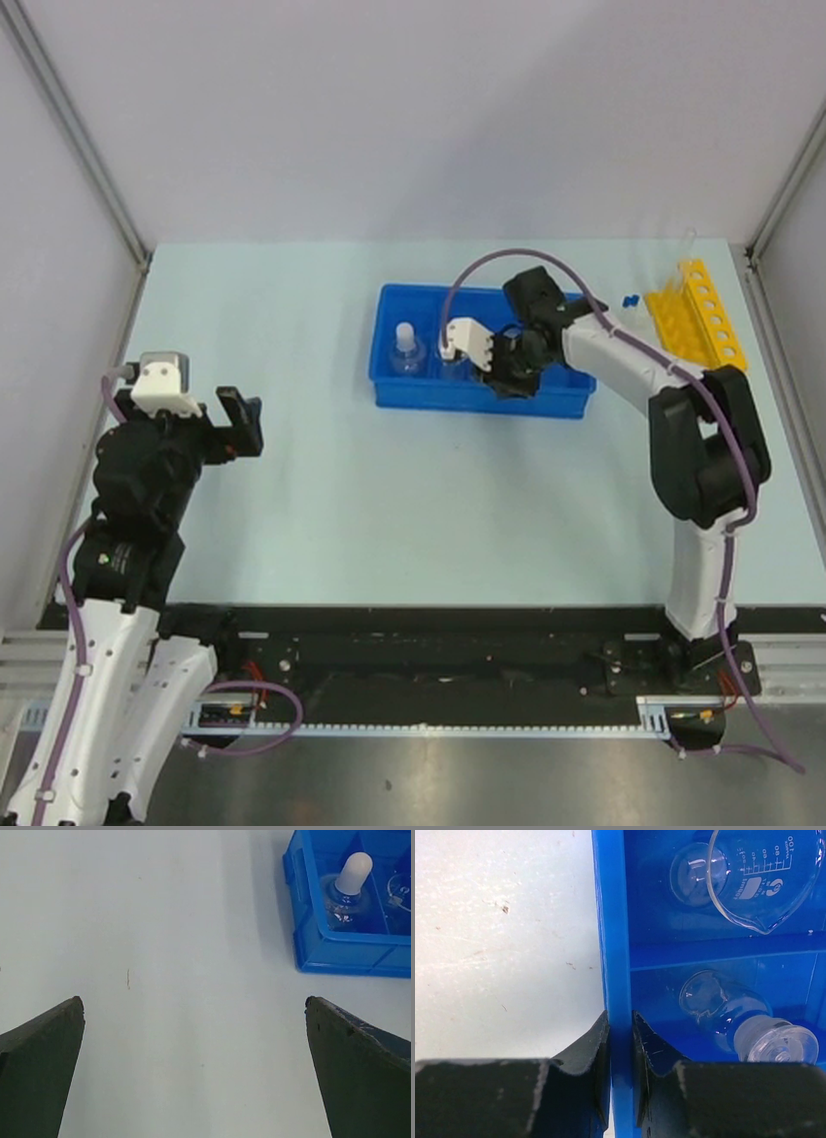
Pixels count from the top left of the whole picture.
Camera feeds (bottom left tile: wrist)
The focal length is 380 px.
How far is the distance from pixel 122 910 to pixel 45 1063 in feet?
1.19

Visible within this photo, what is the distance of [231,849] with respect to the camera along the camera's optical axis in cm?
51.9

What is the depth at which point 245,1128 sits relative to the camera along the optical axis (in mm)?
364

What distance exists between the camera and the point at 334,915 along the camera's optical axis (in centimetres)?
45.5

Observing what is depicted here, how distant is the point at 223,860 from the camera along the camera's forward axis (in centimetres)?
50.8

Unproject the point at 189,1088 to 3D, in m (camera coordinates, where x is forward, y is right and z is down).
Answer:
(0.373, -0.015, 0.101)

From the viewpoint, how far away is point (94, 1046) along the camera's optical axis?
1.241ft

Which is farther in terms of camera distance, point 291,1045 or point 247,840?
point 247,840

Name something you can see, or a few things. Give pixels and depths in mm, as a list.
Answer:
- white-stoppered vial (350, 888): 442 mm
- tray (370, 960): 425 mm

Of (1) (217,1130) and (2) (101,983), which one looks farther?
(2) (101,983)

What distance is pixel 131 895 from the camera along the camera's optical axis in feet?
1.52

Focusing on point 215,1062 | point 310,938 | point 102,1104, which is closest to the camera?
point 102,1104

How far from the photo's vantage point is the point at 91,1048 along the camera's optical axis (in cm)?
37.7

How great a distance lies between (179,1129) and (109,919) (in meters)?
0.24

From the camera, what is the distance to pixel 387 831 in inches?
19.09

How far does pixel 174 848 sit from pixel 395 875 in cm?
30.6

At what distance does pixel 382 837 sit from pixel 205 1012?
338 millimetres

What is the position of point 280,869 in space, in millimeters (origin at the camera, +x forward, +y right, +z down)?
(514, 102, -157)
